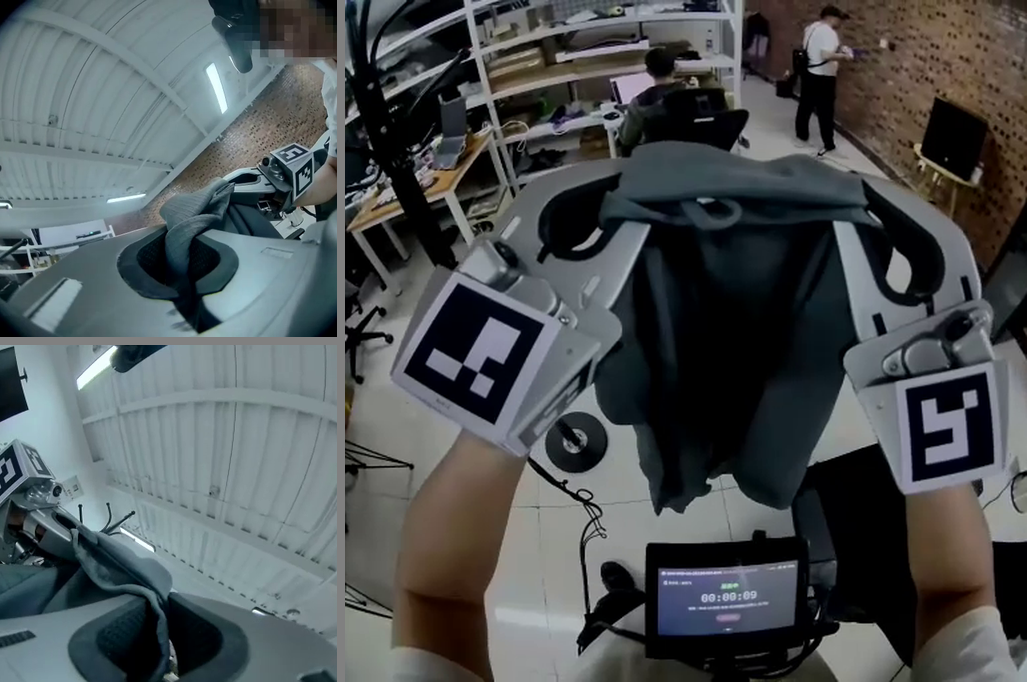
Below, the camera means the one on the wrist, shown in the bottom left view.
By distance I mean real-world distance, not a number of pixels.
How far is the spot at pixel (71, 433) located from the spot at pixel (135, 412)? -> 1.69 m
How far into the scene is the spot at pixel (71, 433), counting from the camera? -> 2.42 m
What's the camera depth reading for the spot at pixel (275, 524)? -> 1.42 m
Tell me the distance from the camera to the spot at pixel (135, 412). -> 1.80 m
